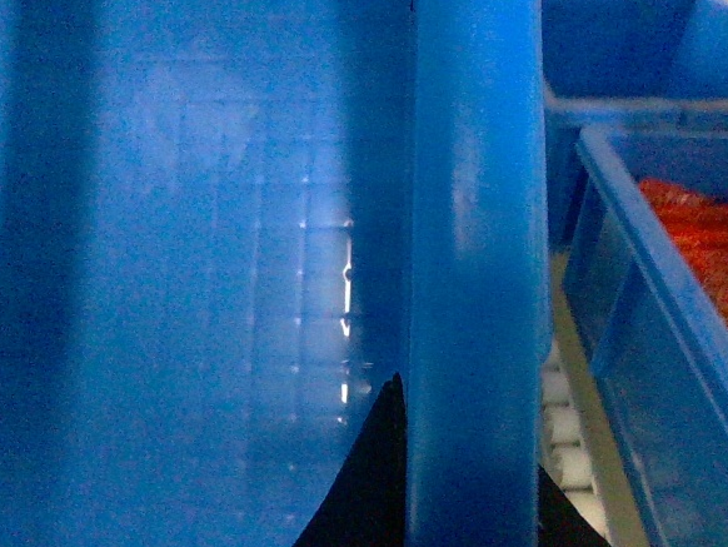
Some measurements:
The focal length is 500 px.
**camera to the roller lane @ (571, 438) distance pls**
40.7cm

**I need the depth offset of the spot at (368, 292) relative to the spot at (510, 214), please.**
15.3cm

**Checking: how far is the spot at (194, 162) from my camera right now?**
23.6cm

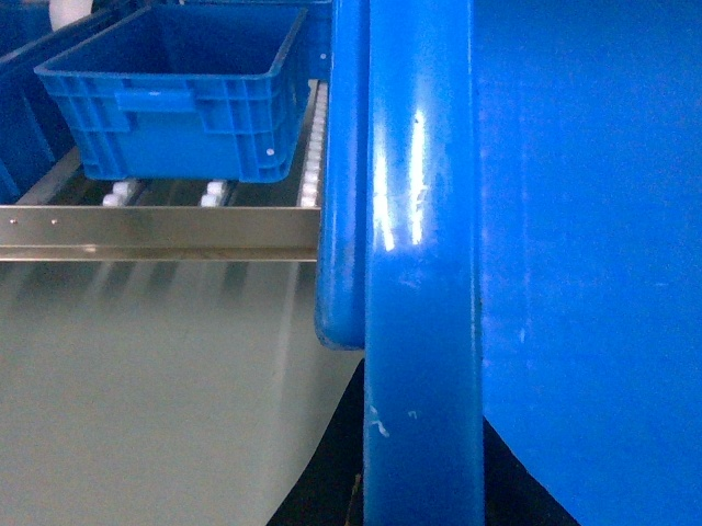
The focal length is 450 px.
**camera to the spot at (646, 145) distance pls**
23.5cm

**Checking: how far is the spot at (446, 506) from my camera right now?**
6.1cm

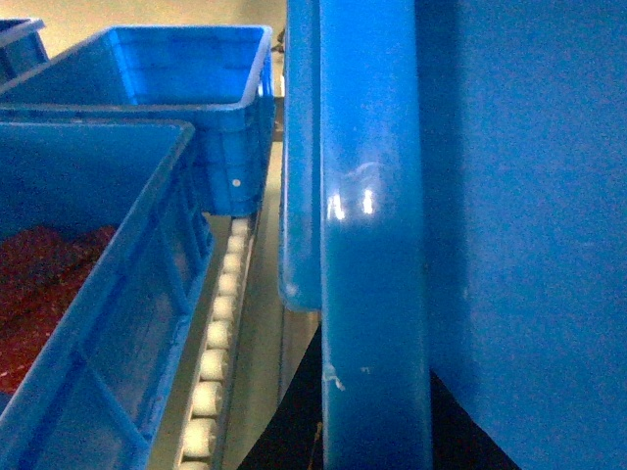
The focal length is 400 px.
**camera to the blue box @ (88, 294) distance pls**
23.7cm

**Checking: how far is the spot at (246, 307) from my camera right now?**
46.7cm

